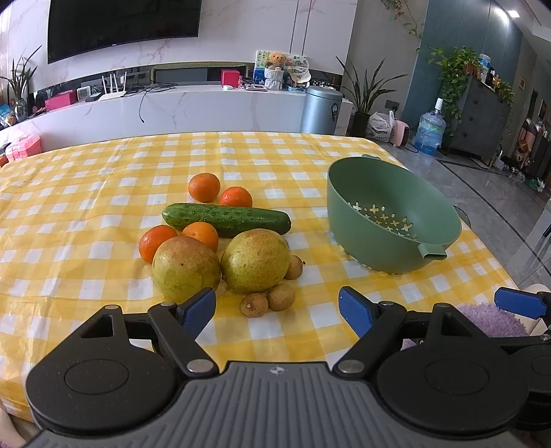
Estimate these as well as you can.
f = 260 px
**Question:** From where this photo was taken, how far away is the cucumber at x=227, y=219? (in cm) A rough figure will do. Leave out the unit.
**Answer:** 30

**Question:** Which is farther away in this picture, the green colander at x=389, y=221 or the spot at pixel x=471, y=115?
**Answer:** spot at pixel x=471, y=115

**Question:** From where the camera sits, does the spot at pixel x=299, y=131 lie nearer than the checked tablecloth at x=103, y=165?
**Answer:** nope

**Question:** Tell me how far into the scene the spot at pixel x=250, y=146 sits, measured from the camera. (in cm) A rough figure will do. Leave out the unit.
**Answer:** 55

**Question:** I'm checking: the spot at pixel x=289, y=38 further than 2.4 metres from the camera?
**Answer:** nope

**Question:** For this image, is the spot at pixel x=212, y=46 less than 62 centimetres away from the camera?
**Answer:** nope

